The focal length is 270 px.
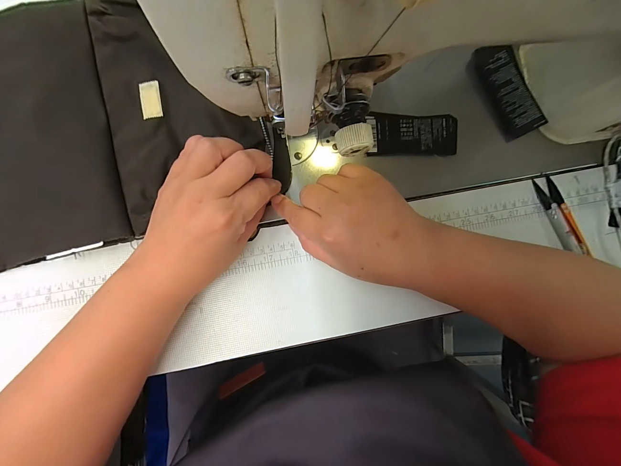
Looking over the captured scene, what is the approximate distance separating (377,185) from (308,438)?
213mm

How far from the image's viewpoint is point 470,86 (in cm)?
28.4

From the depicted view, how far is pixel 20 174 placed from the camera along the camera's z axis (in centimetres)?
24.8

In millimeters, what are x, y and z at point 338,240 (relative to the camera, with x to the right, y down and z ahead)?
(21, 6, 204)

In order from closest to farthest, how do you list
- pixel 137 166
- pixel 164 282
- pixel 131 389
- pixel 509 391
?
pixel 164 282, pixel 131 389, pixel 137 166, pixel 509 391

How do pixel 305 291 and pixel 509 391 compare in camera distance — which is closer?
pixel 305 291

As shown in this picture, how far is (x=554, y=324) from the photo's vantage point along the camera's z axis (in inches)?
8.63

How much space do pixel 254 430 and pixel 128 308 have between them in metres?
0.144

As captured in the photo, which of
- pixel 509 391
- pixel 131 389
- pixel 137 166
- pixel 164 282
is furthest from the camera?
pixel 509 391

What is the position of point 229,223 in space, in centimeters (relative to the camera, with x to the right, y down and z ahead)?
(-6.0, -0.7, 20.1)

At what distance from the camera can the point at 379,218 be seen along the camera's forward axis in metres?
0.210

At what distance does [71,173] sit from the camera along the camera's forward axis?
24.7 cm

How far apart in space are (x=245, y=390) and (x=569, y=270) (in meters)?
0.384

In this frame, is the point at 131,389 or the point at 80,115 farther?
the point at 80,115

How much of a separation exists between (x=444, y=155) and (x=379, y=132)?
7.2 cm

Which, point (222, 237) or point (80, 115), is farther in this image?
point (80, 115)

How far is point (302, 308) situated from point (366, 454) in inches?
4.83

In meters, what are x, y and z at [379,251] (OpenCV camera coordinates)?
(0.053, 0.014, 0.207)

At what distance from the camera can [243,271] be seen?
0.265 m

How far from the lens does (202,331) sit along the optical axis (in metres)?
0.259

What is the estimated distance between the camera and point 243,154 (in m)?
0.205

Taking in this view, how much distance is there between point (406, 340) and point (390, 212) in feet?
0.938

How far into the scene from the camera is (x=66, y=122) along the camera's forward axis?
0.254m
